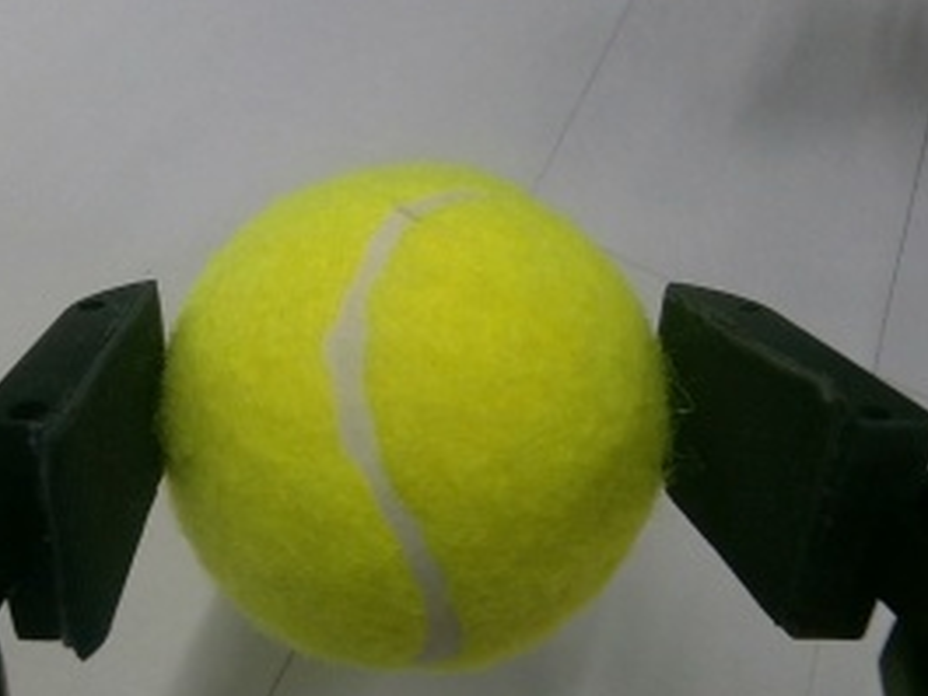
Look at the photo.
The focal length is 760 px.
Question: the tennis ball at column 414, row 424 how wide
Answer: 7 centimeters

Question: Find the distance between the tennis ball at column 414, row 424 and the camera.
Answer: 9 centimeters

